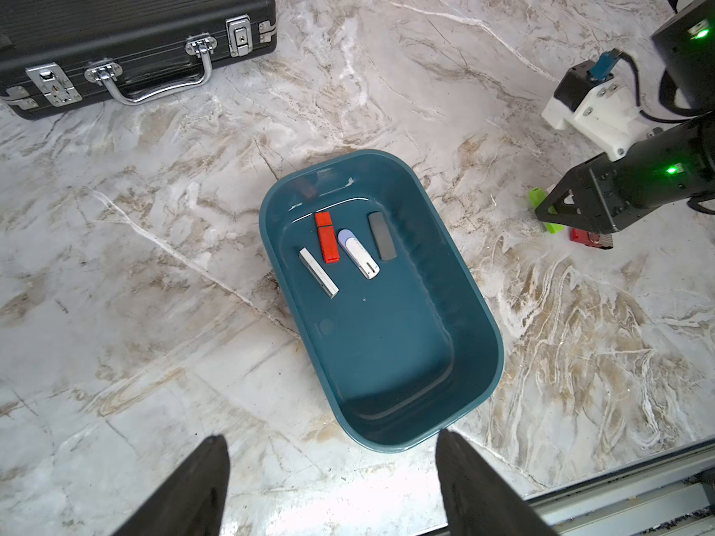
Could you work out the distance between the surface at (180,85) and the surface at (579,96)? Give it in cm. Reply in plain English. The surface at (579,96) lies at a distance from the surface at (180,85) of about 41.7 centimetres.
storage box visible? yes
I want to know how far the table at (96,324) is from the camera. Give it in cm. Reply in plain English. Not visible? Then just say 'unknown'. The distance from the camera to the table at (96,324) comes out to 26.1 centimetres.
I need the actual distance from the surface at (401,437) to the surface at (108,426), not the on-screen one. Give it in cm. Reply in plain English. The distance separating the surface at (401,437) and the surface at (108,426) is roughly 25.5 centimetres.
